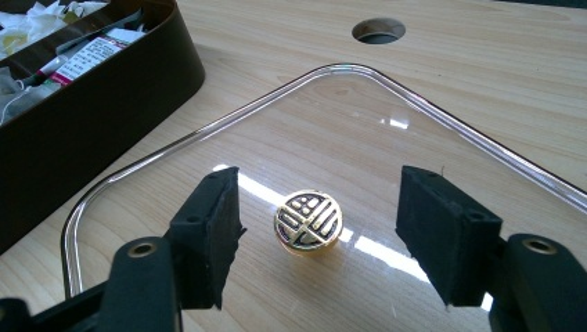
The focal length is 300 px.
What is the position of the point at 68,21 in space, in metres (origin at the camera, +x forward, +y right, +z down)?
(0.283, -0.213, -0.137)

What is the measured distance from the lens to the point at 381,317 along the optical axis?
138 mm

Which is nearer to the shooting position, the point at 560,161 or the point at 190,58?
the point at 560,161

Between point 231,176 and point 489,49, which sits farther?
point 489,49

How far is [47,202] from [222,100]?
0.144 metres

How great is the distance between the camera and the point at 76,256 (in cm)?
18.2

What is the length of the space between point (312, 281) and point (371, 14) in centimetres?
27.8

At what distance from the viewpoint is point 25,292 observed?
0.172m

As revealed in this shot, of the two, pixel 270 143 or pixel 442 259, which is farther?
pixel 270 143

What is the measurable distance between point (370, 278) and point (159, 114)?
7.94 inches

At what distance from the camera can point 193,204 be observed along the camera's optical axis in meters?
0.079

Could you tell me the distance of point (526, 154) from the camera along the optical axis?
18.1 centimetres

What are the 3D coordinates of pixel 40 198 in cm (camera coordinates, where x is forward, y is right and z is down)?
(19.5, -16.5, 2.1)

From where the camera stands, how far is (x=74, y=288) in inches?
6.60

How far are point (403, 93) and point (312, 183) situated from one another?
104mm

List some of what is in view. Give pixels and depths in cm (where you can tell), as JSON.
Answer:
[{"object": "gold knob", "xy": [309, 223], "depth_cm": 14.0}, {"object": "clear glass lid", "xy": [280, 93]}]

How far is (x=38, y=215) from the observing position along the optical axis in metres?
0.198

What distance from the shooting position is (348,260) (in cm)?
15.7
